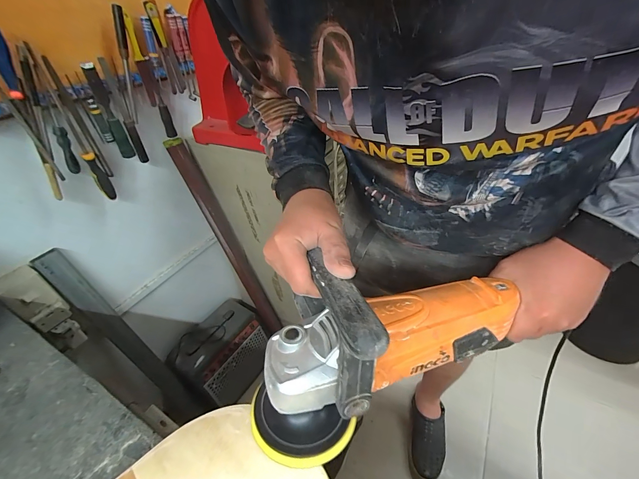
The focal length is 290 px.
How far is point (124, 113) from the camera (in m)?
0.636
